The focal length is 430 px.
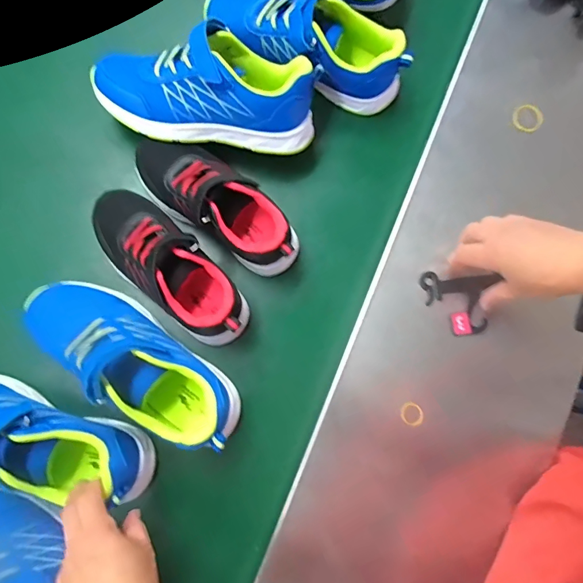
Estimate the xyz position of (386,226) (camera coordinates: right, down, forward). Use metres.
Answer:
(0.109, -0.075, 0.491)

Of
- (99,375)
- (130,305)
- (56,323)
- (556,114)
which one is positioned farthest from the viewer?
(556,114)

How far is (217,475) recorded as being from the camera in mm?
455

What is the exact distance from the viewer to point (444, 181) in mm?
491

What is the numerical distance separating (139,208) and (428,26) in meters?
0.43

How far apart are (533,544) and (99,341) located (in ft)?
1.40

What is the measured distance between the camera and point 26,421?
371 millimetres

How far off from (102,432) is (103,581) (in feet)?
0.43

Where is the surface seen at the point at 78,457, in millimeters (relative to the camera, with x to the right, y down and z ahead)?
(-216, 169, 433)

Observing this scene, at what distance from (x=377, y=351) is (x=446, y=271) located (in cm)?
12.1

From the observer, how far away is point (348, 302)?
1.614 feet

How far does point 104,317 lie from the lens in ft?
1.39

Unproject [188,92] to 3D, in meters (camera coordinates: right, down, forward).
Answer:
(-0.106, -0.205, 0.439)

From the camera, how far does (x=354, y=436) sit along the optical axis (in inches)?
17.59

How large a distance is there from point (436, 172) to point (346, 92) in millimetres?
142

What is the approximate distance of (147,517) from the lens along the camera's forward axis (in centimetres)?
43.8

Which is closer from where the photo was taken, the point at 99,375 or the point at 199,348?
the point at 99,375

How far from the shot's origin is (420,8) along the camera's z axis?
1.831 ft

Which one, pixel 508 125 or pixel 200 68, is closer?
pixel 200 68

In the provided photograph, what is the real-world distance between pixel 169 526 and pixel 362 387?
0.808 ft

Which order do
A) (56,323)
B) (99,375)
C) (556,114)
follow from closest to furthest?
(99,375) < (56,323) < (556,114)

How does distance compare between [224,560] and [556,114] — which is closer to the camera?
[224,560]

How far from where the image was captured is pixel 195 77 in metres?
0.43
